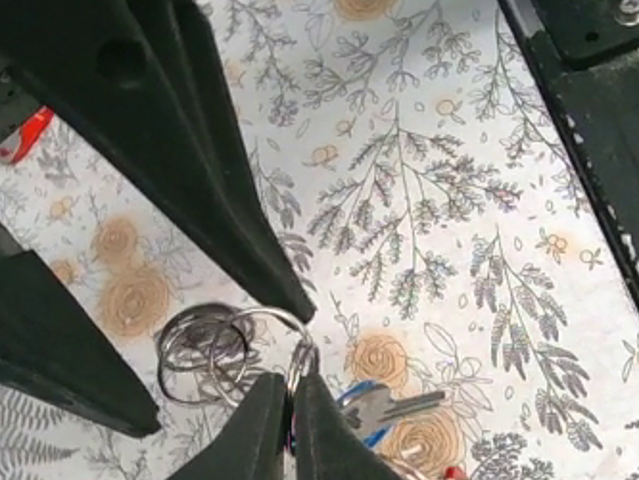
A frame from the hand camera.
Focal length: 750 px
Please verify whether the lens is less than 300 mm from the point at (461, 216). no
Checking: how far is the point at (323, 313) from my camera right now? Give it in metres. 0.364
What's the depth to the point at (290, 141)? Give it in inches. 16.3
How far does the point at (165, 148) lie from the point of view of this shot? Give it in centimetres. 13.3
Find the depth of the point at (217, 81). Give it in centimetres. 17.8
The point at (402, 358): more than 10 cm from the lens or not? yes
